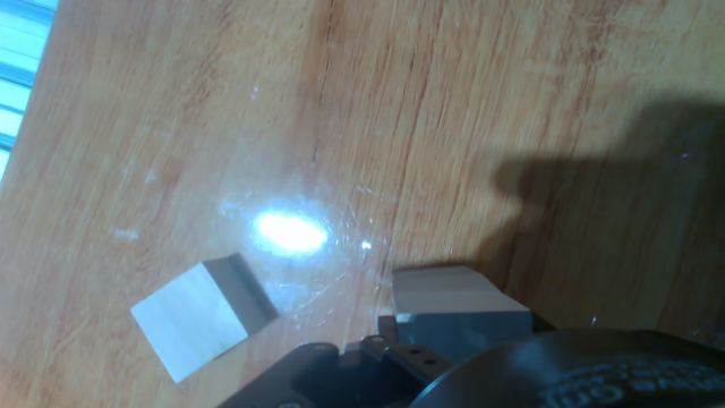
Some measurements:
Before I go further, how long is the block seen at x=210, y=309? Roughly 7.4 cm.
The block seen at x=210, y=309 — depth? Roughly 29.1 cm.
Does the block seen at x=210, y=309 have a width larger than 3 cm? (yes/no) Yes.
